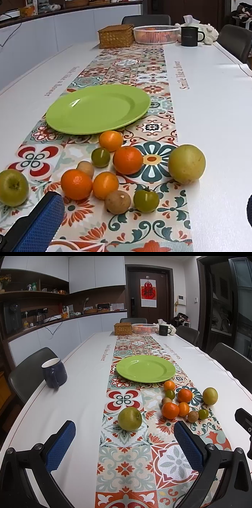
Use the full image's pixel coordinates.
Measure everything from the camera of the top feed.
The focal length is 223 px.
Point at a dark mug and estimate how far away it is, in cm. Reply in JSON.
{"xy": [191, 36], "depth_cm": 101.1}
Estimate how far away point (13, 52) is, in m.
1.304
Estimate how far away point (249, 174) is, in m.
0.293
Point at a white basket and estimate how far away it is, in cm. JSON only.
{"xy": [157, 34], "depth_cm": 105.4}
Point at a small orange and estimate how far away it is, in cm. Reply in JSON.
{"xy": [111, 140], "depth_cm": 33.3}
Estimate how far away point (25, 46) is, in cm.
145.2
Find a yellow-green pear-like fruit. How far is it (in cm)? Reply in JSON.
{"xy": [187, 163], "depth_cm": 26.0}
